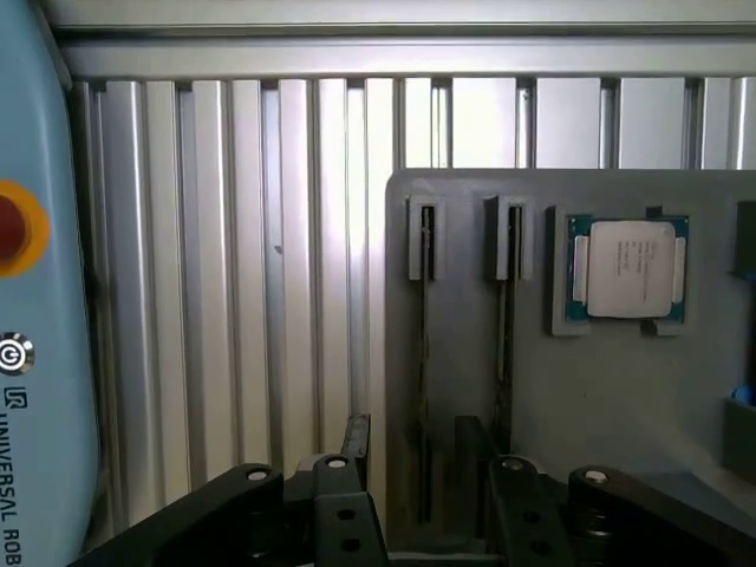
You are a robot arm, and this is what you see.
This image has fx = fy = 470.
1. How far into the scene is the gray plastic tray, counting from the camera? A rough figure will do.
218 mm
